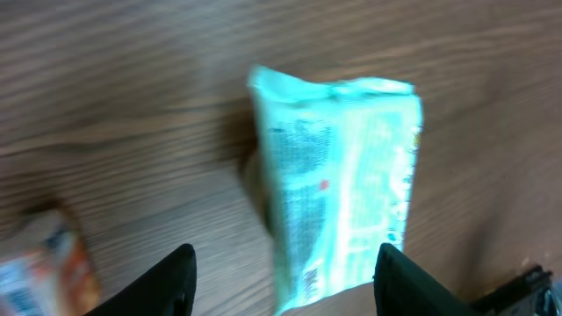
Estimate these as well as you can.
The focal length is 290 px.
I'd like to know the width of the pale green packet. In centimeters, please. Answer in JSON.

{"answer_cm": 6.8}

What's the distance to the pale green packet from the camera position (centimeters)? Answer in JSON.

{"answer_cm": 11.5}

